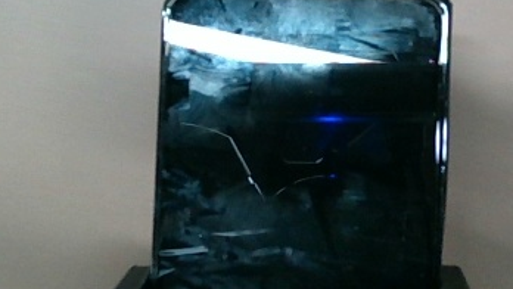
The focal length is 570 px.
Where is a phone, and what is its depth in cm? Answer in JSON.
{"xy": [301, 161], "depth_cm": 13.1}
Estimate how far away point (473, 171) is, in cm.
20.6
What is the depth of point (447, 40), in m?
0.133
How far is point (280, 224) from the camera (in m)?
0.131
